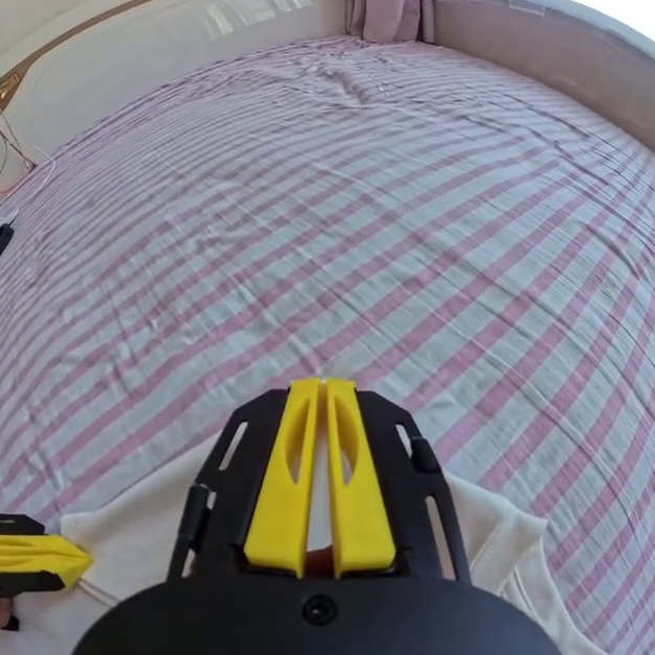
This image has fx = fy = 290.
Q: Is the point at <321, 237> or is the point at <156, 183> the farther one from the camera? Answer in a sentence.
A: Of the point at <321, 237> and the point at <156, 183>, the one with the larger depth is the point at <156, 183>.
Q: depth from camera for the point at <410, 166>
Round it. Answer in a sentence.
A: The picture puts the point at <410, 166> at a depth of 15 in.
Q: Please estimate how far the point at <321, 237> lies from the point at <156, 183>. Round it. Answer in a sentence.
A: The direct distance between the point at <321, 237> and the point at <156, 183> works out to 15 in.
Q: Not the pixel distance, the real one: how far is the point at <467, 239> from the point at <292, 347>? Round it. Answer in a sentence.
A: A straight line from the point at <467, 239> to the point at <292, 347> would be 9 in long.
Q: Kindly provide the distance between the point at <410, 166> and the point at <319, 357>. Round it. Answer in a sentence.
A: The point at <410, 166> and the point at <319, 357> sit about 13 in from each other.
